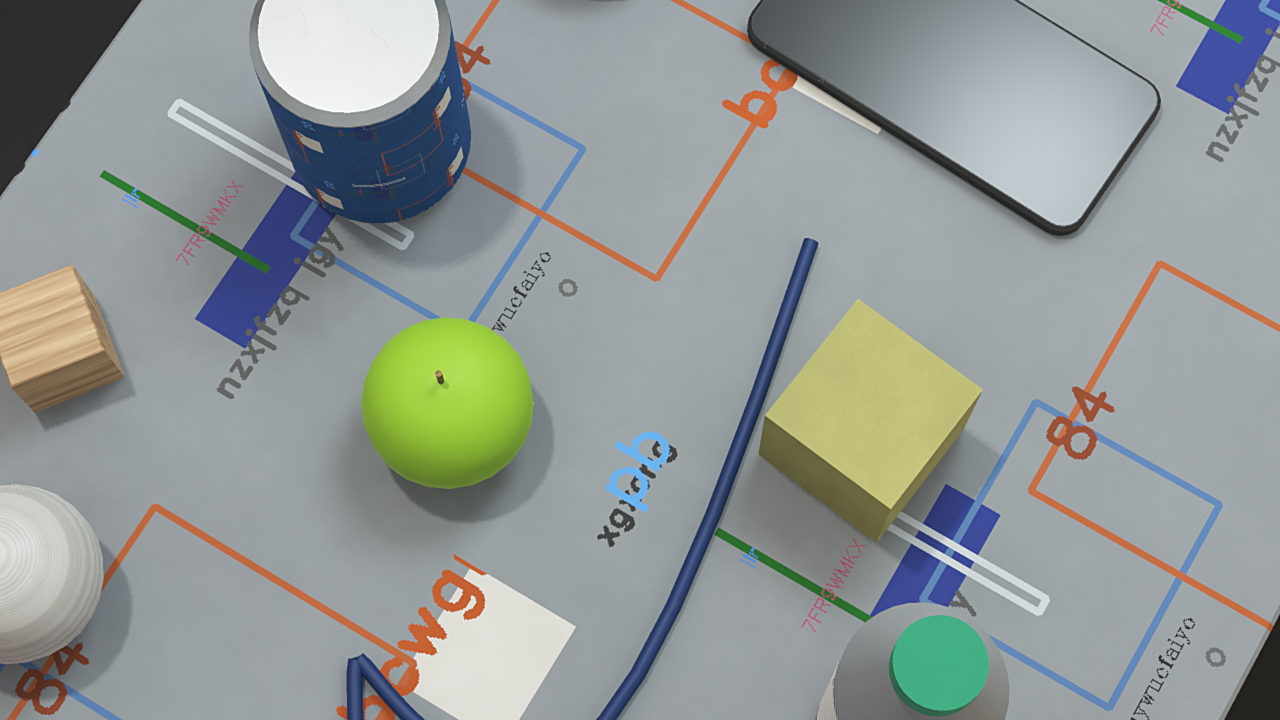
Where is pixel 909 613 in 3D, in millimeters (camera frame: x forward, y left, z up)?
(783, -89, -84)

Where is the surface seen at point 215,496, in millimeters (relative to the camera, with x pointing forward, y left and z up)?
(926, 166, -53)

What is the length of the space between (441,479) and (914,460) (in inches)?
6.96

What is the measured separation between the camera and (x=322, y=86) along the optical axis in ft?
2.809

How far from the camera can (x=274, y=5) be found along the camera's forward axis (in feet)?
2.840

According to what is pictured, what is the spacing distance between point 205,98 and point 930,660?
411 mm

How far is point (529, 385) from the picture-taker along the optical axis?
0.900 m

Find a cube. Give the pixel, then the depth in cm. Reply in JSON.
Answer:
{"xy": [867, 420], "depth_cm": 87.3}

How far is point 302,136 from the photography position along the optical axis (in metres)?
0.879

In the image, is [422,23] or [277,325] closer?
[422,23]

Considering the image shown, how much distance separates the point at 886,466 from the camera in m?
0.868

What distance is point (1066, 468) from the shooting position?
0.927 metres

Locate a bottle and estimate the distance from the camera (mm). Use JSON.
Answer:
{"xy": [918, 669], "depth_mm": 737}

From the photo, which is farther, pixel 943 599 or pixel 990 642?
pixel 943 599

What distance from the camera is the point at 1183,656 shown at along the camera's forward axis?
2.971 feet

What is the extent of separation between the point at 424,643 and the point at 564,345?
131 mm

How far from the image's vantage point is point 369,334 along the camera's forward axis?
944mm

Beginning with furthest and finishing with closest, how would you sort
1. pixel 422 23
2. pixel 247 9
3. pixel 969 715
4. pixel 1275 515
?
pixel 247 9 > pixel 1275 515 > pixel 422 23 > pixel 969 715

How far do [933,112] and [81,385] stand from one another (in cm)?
35.8
